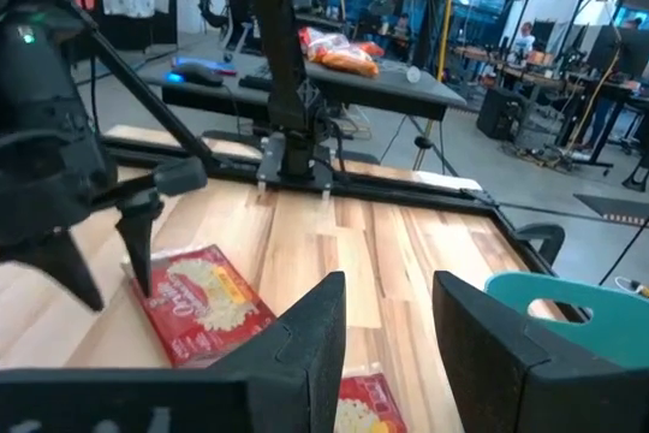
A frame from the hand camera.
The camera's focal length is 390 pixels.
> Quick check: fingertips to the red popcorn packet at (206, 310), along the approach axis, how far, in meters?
0.22 m
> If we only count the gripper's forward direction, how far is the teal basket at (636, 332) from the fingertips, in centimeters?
19 cm
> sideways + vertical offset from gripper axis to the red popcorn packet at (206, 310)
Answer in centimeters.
Left by 15 cm / down by 16 cm
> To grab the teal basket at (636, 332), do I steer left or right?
Right
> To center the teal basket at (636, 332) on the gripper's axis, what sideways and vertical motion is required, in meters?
Right by 0.24 m / down by 0.16 m
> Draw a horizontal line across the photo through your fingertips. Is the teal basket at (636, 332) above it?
No
